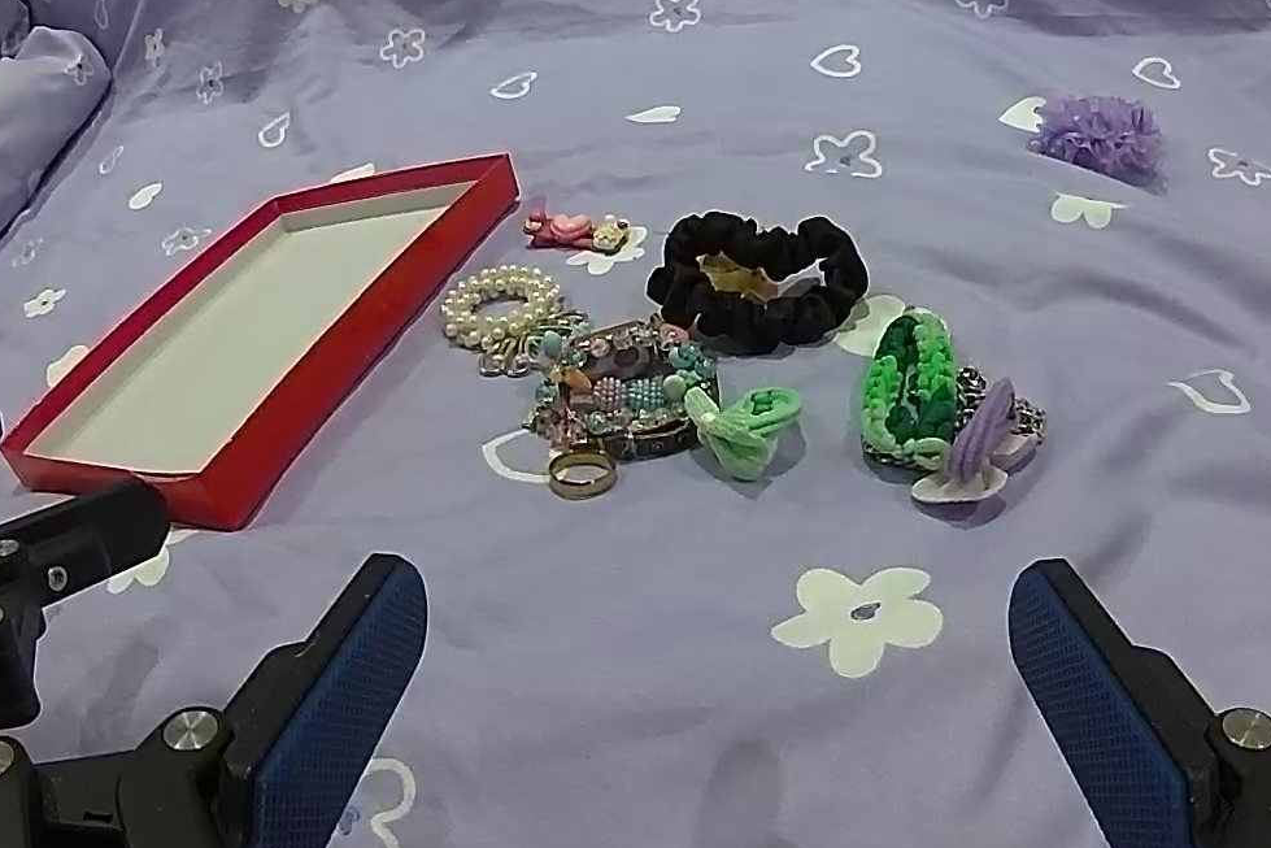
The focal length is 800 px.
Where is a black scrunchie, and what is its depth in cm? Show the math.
Position in the image: (719, 316)
Edge pixels: (650, 278), (866, 289)
Span in pixels = √((866 - 650)² + (289 - 278)²) = 216 px
Actual span ≈ 9.0 cm
Depth = focal length × actual span / span in pixels = 800 × 9.0 / 216 = 33.3 cm
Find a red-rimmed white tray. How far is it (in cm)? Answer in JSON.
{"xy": [222, 374], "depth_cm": 36.9}
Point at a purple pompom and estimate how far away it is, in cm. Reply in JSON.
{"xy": [1109, 134], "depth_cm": 38.9}
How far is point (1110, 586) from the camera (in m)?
0.19
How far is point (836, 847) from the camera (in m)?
0.15
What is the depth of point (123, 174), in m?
0.62
